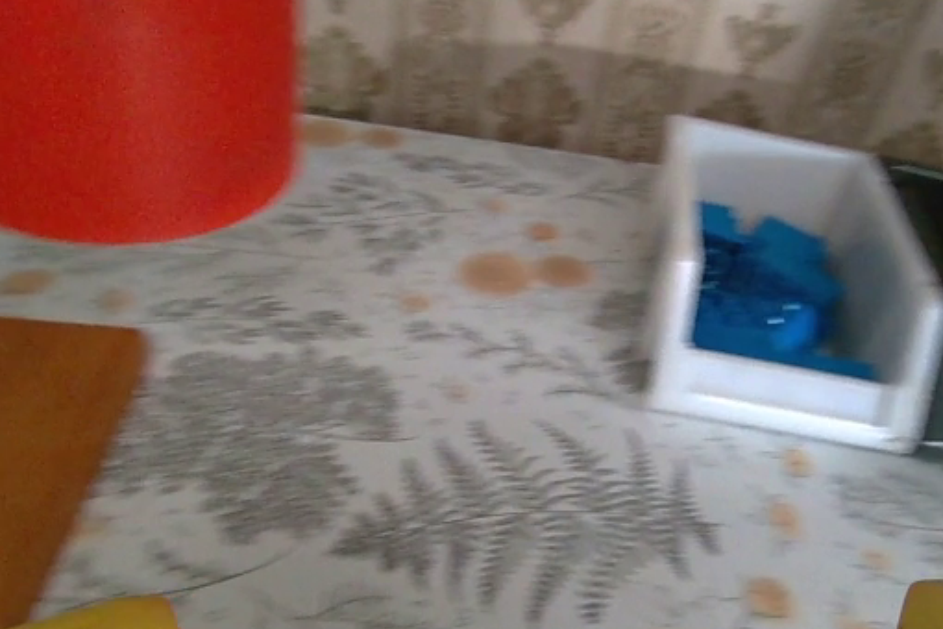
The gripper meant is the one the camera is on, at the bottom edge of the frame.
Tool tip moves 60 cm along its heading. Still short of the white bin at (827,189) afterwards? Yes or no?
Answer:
No.
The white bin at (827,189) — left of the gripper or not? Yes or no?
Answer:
No.
